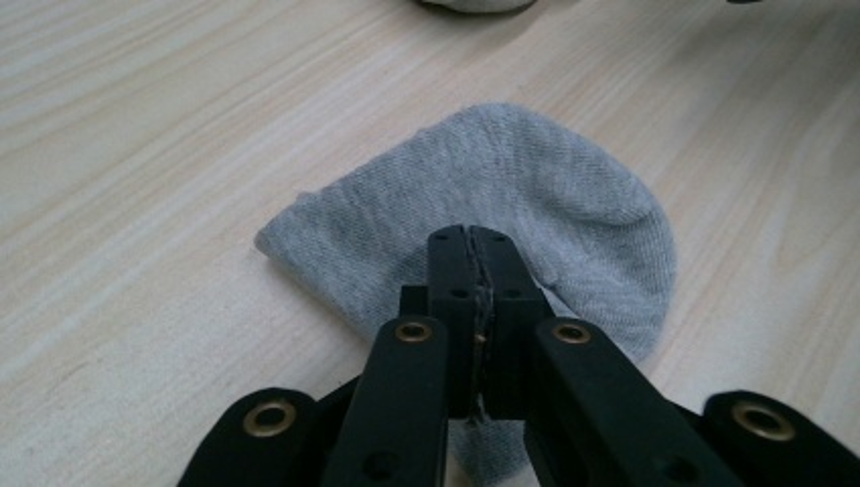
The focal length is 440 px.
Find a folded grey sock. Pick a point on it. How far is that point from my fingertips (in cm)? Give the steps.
Where the fingertips would meet: at (467, 273), depth: about 11.4 cm
Folded grey sock: at (508, 203), depth: about 10.5 cm
Ahead = object depth - fingertip depth = 10.5 - 11.4 = -0.9 cm
Right of the fingertips: about 0.9 cm
Down from the fingertips: about -1.7 cm
Distance = sqrt(ahead^2 + right^2 + down^2) = sqrt((-0.9)^2 + 0.9^2 + (-1.7)^2) = 2.1 cm
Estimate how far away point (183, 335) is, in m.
0.107
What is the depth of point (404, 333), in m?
0.069
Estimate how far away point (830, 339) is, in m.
0.119
